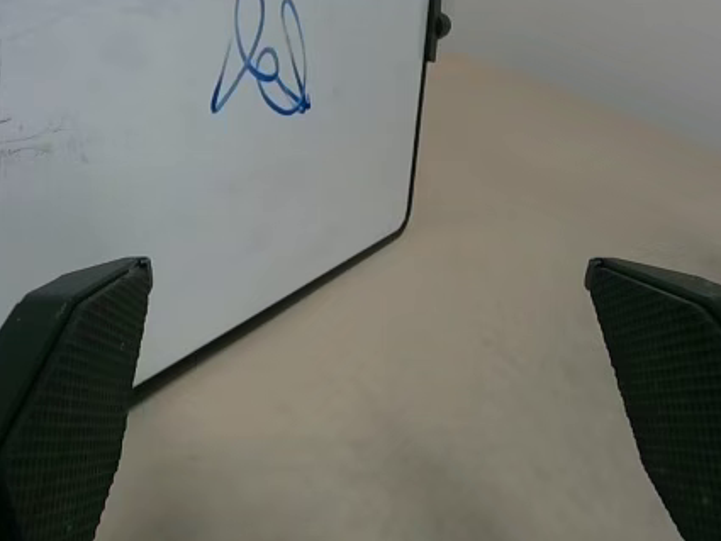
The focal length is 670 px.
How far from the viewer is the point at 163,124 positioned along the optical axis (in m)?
0.157

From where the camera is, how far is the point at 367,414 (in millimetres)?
205

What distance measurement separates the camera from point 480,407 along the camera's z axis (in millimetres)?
219

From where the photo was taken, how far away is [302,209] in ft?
0.725

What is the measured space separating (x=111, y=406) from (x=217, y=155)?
0.105m

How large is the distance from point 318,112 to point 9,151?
108 mm

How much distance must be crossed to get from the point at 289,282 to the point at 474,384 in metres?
0.070

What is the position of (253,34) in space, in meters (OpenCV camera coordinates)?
(-0.029, -0.064, 0.174)

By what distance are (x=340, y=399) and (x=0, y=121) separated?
0.415 ft

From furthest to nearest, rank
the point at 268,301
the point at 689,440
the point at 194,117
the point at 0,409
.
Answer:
the point at 268,301 > the point at 194,117 > the point at 689,440 > the point at 0,409

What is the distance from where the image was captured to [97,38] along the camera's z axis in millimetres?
132

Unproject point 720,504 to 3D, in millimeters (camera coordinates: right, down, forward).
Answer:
(39, 25, 78)

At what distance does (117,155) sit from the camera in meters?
0.147

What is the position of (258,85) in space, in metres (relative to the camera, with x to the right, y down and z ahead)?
(-0.029, -0.052, 0.183)

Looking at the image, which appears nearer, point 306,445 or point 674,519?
point 674,519

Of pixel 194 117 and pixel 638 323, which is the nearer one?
pixel 638 323

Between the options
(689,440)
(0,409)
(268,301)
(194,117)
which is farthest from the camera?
(268,301)

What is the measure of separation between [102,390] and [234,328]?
0.141m

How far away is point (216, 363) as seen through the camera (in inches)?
8.10

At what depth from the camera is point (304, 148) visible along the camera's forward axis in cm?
21.1

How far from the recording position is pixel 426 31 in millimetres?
254

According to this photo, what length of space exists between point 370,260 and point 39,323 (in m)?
0.209

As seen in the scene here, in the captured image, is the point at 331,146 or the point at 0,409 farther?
the point at 331,146
